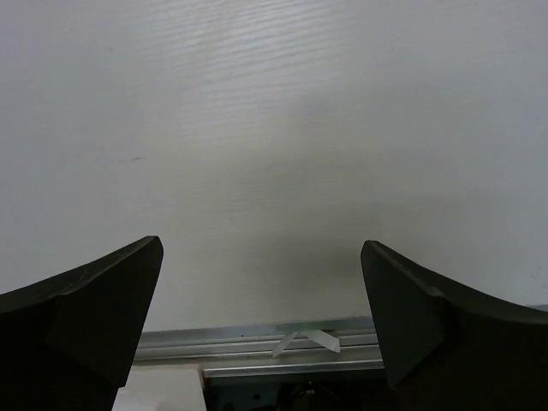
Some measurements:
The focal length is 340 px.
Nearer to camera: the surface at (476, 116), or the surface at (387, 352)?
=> the surface at (387, 352)
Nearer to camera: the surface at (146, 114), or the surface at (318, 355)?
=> the surface at (146, 114)
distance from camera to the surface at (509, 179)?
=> about 0.243m
